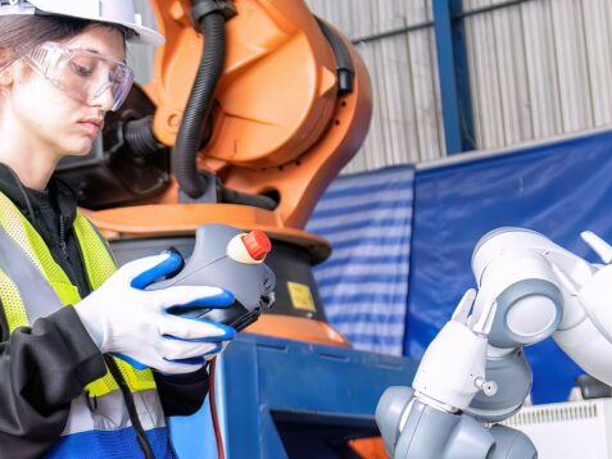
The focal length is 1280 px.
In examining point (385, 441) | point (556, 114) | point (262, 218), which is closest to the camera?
point (385, 441)

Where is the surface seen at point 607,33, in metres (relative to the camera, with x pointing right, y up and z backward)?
(2.06, 1.33, -8.82)

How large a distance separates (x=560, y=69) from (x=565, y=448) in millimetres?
5621

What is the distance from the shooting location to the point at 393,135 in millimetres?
9339

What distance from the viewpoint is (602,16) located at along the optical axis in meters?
8.87

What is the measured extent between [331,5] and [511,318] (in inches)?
322

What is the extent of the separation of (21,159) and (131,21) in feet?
0.84

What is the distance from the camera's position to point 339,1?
980 cm

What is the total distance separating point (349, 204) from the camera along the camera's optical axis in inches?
295

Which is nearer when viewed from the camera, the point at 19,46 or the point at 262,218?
the point at 19,46

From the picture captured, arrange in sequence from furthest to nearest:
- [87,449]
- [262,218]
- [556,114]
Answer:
[556,114], [262,218], [87,449]

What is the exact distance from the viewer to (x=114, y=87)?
1814mm

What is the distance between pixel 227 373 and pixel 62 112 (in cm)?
109

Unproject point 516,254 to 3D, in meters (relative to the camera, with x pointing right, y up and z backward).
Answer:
(0.32, -0.04, -1.96)

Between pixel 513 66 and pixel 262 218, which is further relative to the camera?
pixel 513 66

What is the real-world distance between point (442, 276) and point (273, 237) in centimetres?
389

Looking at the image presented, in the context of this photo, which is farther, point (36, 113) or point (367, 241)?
point (367, 241)

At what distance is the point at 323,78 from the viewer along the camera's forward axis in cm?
333

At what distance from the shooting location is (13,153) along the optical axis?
1.81 m

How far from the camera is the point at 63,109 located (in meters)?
1.77

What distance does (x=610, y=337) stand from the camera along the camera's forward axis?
1808 mm

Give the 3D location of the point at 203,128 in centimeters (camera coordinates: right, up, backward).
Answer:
(-27, 26, -332)

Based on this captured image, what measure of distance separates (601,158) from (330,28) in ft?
11.7
